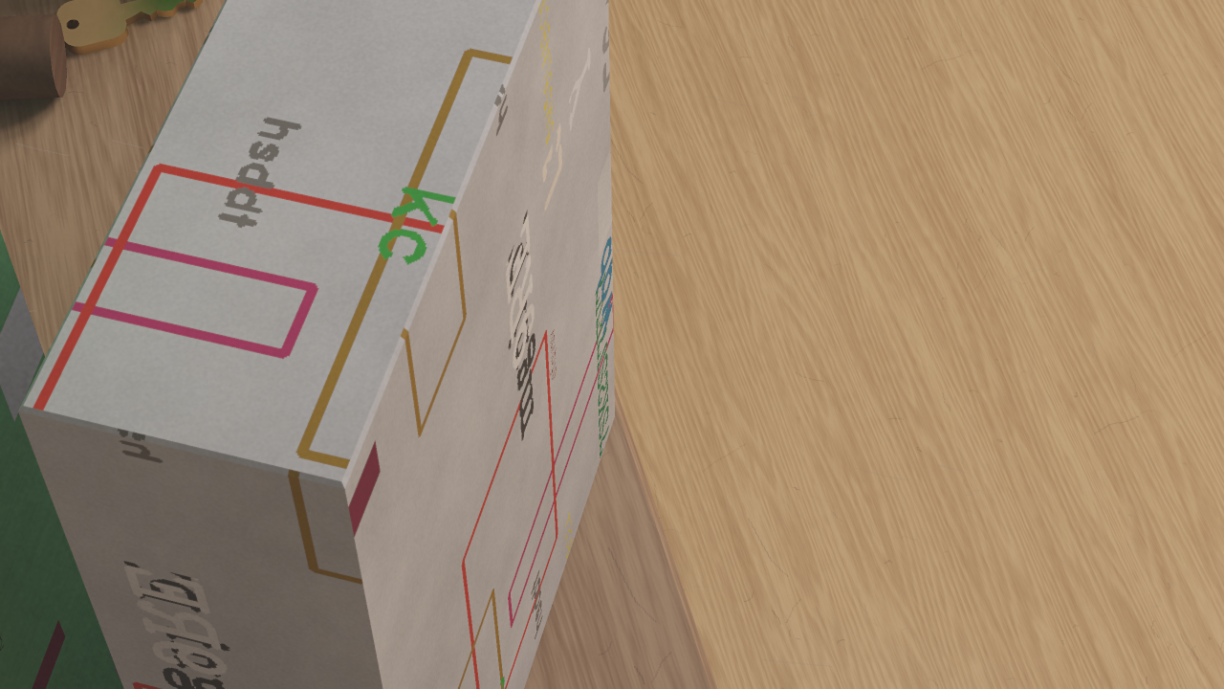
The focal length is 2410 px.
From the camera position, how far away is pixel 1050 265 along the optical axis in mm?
1445

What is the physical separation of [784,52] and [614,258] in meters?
0.198

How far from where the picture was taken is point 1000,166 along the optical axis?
4.886 feet

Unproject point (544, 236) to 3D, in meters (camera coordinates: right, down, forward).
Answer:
(-0.014, -0.023, 0.514)

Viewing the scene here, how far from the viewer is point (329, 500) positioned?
0.404 metres

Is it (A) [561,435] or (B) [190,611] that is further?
(A) [561,435]

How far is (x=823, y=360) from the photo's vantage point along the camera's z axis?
4.618 ft

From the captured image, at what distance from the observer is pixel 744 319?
1425 millimetres

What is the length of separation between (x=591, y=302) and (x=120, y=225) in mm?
177

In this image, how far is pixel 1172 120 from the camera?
1.510 metres

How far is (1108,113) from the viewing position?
1.513 m

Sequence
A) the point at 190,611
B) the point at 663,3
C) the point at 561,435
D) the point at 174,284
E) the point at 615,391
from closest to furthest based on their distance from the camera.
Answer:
the point at 174,284, the point at 190,611, the point at 561,435, the point at 615,391, the point at 663,3

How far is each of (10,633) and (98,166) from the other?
241 mm

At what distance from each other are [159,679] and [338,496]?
0.103 metres

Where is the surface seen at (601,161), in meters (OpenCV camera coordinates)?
(-0.002, -0.042, 0.560)

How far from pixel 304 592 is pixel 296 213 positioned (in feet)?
0.224

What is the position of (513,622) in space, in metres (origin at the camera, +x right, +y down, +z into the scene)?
(-0.024, 0.067, 0.579)

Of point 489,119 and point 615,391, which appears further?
point 615,391

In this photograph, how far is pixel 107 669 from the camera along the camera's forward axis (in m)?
0.572

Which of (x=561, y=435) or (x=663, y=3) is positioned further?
(x=663, y=3)

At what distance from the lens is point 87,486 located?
1.394 feet

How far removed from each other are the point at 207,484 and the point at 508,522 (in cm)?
14.1

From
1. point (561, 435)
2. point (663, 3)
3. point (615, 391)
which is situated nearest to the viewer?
point (561, 435)
